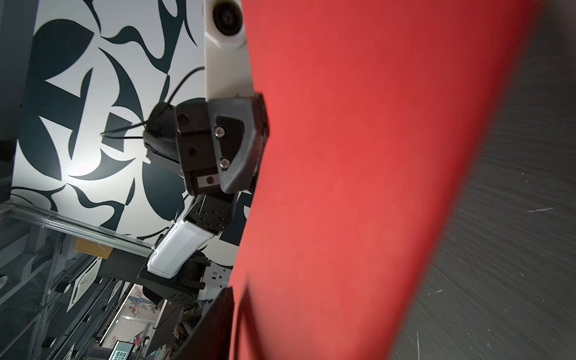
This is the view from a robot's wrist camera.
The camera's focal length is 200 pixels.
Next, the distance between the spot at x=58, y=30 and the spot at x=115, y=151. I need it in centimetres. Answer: Approx. 29.2 centimetres
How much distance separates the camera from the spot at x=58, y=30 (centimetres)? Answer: Approx. 50.0 centimetres
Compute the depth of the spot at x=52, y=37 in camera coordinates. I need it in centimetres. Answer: Approx. 50.2 centimetres
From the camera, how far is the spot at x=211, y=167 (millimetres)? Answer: Approx. 165 millimetres
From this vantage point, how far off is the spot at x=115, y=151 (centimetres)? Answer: Approx. 61.0 centimetres
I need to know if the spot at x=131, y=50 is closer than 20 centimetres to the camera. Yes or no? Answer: No
